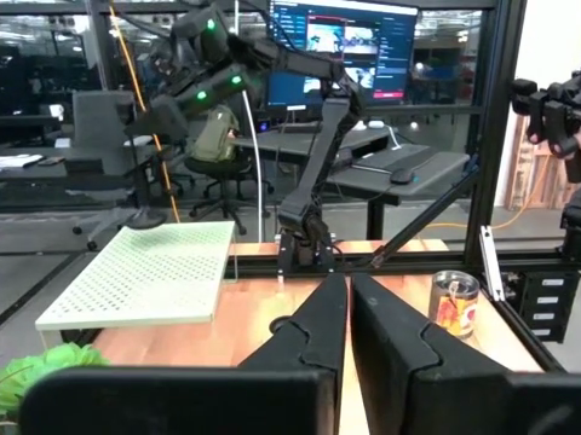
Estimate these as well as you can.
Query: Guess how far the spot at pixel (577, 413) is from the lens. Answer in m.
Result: 0.034
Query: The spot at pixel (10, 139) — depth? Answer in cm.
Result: 357.3
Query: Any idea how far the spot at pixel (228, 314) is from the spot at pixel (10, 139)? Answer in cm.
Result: 380.7
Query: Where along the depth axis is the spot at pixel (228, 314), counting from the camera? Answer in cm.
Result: 72.2
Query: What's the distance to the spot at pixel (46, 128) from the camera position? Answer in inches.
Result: 140.1
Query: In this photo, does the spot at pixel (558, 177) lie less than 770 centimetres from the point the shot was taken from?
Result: yep
